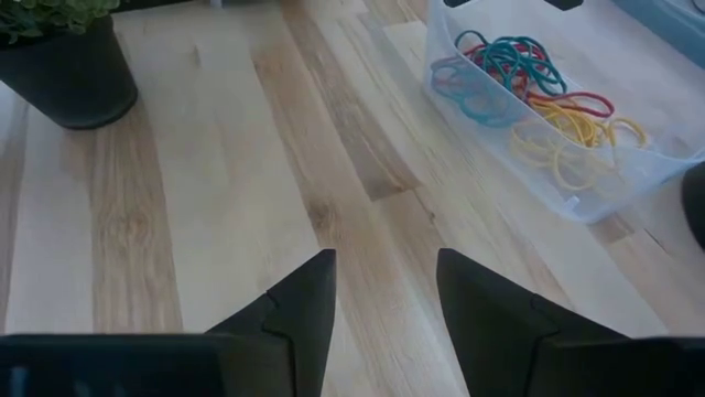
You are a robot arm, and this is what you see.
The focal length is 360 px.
(1) Please report the up or down distance, in the wrist camera image, between the gripper's pointing line and the potted plant near (64, 70). Answer in centimeters.
Solution: 5.4 cm up
(2) Estimate how far the potted plant near (64, 70) sits to the left or right of the gripper tips. Answer in centimeters.
Solution: 19.2 cm to the left
(3) fingertips to the potted plant near (64, 70), forward component along the gripper's pointing direction only? Answer in centimeters.
Solution: 14.0 cm
